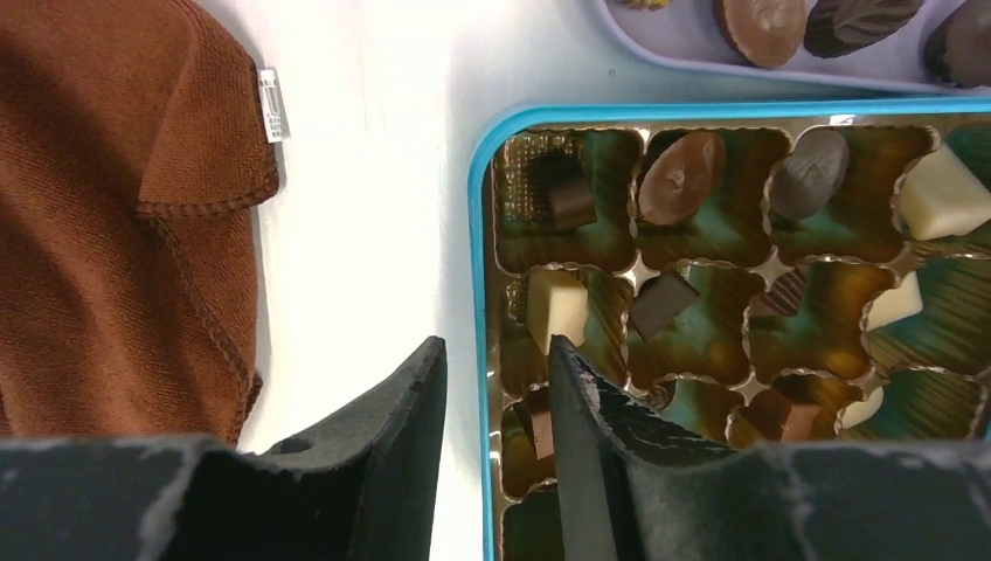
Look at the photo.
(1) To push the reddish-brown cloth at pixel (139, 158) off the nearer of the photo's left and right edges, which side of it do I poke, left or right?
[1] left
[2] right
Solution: [2]
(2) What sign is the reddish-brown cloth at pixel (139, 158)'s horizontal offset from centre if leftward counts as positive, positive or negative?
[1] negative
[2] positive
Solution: [2]
